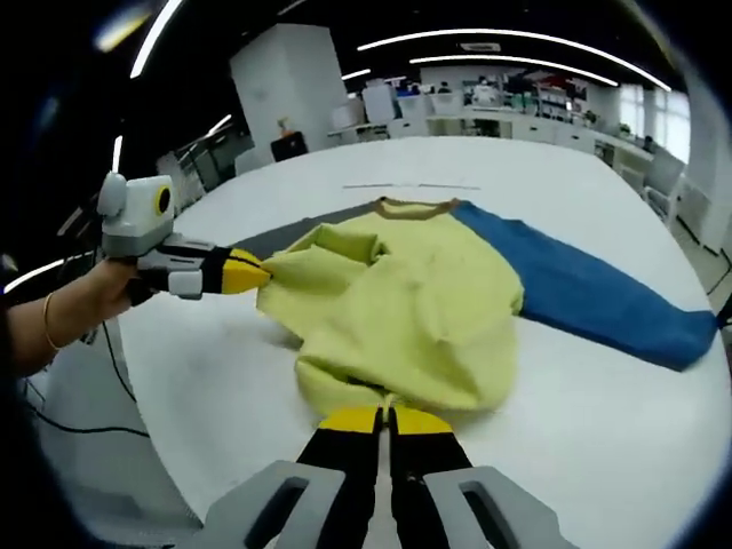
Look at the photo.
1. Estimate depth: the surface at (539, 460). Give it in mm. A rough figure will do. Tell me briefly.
Roughly 99 mm from the viewpoint.
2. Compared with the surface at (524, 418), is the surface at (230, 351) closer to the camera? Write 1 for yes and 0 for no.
0
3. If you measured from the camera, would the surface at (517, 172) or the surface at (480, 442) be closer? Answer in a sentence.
The nearer one is the surface at (480, 442).
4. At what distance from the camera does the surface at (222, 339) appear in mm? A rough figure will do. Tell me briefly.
Somewhere near 234 mm.
